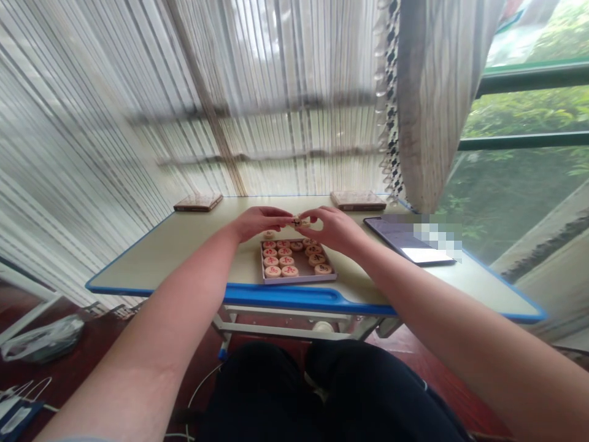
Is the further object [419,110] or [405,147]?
[405,147]

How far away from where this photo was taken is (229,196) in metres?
0.639

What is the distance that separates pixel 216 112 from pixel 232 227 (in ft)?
1.261

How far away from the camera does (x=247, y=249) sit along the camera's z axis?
386mm

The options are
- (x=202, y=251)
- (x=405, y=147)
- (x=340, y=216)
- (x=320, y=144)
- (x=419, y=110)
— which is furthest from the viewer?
(x=320, y=144)

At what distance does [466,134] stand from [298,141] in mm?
5656

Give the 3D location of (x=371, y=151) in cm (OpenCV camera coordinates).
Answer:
(19.4, -23.9, 54.2)

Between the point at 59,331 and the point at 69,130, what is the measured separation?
52.08 inches

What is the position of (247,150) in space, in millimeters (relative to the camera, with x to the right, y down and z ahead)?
(-126, -248, 493)

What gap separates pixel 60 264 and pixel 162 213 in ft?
1.943

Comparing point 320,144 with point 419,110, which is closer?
point 419,110

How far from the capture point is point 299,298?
0.950 feet

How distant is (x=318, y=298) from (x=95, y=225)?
74.3cm

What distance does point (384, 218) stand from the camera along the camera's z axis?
55.1cm

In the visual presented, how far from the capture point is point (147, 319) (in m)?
0.184

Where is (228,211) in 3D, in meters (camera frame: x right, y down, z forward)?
(-0.230, -0.042, 0.635)

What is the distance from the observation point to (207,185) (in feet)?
1.968

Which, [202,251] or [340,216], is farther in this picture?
[340,216]

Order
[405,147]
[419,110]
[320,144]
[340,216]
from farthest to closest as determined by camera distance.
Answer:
[320,144]
[405,147]
[419,110]
[340,216]

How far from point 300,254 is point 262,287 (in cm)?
12.5

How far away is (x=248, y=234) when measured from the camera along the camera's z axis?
33.7 cm

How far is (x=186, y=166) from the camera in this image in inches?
21.02

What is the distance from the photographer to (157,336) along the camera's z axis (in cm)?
18.1
